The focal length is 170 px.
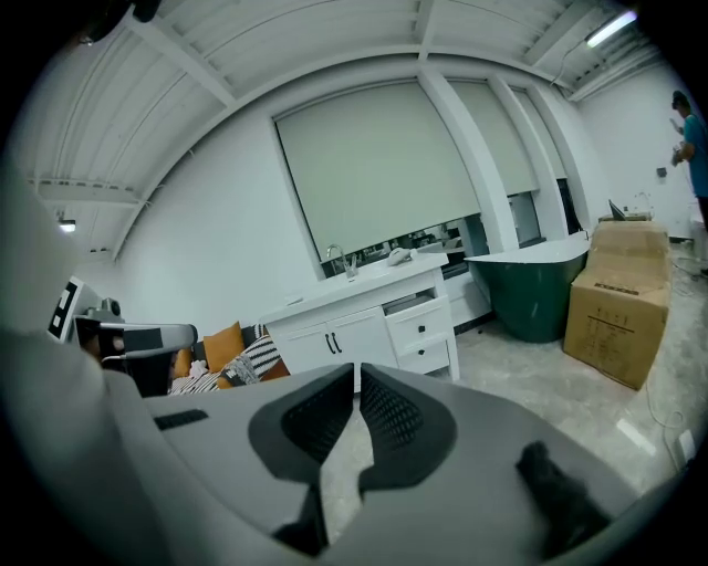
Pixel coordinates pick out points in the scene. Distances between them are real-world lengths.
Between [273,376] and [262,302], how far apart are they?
63.7cm

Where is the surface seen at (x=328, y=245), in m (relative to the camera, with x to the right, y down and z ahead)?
(-0.249, -0.323, 1.459)

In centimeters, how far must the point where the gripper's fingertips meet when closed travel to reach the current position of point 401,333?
65.9

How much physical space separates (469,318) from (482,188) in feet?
3.82

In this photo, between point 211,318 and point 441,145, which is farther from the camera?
point 211,318

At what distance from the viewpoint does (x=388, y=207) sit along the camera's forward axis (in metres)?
1.37

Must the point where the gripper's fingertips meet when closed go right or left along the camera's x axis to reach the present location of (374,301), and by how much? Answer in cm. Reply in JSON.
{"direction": "right", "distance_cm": 9.8}

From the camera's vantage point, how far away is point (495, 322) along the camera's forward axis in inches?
47.37

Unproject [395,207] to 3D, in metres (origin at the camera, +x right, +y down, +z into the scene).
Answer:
(0.343, -0.651, 1.361)

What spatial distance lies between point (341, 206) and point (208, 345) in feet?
6.10

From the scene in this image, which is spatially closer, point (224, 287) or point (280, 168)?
point (280, 168)

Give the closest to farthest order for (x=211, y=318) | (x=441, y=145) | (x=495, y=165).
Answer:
(x=495, y=165) → (x=441, y=145) → (x=211, y=318)

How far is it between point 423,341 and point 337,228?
1.13 metres

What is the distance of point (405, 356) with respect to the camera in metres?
0.87

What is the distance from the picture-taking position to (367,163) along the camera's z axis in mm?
1305

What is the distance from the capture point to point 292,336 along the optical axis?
0.88 m

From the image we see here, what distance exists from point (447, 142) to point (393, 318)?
1745 mm

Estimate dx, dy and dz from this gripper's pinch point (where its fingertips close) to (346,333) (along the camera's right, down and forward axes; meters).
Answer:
(-0.041, 0.218, 0.753)

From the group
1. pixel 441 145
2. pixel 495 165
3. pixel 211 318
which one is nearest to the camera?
pixel 495 165

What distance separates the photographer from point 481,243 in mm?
1625

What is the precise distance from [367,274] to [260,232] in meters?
0.97

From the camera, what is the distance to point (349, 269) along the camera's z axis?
1.19m

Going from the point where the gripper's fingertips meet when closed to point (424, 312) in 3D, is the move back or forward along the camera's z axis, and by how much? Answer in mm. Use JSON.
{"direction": "forward", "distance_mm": 579}

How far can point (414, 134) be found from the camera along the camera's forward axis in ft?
4.01

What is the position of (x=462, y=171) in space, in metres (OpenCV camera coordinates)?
(1.008, -1.040, 1.248)

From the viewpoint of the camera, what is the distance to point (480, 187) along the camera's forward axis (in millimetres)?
1175

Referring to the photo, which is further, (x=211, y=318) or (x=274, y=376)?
(x=211, y=318)
